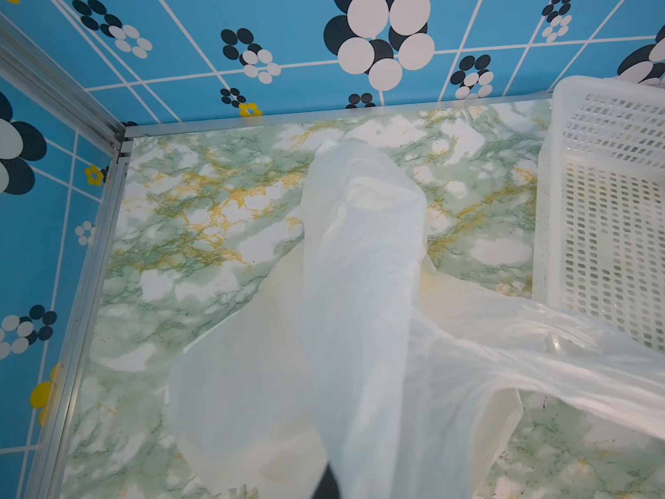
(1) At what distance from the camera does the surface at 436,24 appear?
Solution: Around 357 millimeters
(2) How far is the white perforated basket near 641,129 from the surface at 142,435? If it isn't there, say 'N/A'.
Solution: Around 725 millimeters
